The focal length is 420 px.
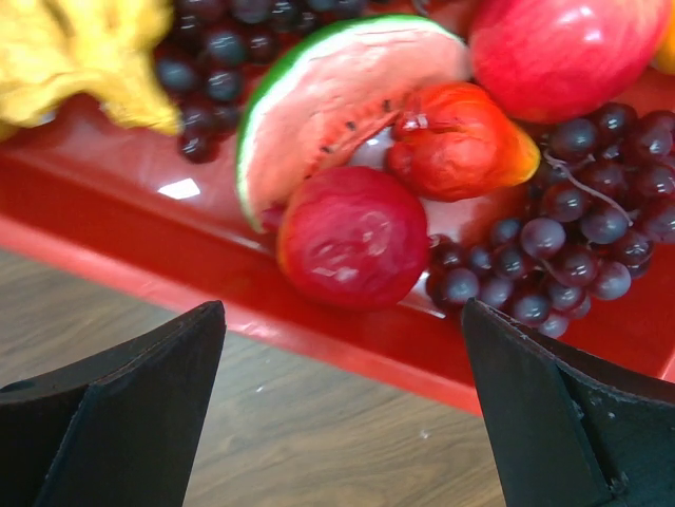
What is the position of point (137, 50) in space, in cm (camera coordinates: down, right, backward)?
(-9.0, -9.0, -17.7)

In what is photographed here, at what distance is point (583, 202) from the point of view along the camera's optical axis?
0.199m

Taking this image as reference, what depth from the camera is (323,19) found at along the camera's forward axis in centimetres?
20.5

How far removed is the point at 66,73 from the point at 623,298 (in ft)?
0.961

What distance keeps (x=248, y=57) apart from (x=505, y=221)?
16.1 cm

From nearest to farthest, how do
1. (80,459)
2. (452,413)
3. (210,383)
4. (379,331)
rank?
(80,459) < (210,383) < (379,331) < (452,413)

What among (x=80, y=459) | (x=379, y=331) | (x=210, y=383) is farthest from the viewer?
(x=379, y=331)

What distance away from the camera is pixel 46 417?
0.062 m

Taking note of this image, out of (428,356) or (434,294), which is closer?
(428,356)

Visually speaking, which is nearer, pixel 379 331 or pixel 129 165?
pixel 379 331

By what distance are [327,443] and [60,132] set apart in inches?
10.17

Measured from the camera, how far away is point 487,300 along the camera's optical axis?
0.229 meters

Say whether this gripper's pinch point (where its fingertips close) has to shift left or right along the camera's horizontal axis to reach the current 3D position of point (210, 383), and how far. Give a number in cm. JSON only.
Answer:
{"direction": "left", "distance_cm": 4.3}

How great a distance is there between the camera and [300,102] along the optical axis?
201 millimetres

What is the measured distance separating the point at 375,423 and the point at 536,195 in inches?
7.14

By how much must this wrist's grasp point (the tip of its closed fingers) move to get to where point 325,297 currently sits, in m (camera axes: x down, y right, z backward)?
(0.000, -0.008, -0.046)

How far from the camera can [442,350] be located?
21.8 cm

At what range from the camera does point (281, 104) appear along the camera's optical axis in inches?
7.79

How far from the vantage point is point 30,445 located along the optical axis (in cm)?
5.9

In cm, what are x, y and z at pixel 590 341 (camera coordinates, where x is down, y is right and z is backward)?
(4.7, 13.9, -23.5)

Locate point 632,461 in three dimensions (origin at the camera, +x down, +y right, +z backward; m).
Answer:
(0.030, 0.043, -0.062)

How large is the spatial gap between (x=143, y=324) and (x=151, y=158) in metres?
0.106

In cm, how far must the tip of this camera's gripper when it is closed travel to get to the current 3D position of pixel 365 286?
4.2

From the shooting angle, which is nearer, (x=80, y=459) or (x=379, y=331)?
(x=80, y=459)

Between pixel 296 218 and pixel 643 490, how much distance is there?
0.507 ft

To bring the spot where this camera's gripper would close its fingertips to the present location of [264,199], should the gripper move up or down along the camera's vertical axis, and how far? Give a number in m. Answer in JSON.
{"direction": "up", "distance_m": 0.051}

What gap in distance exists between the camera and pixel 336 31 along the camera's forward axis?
189 mm
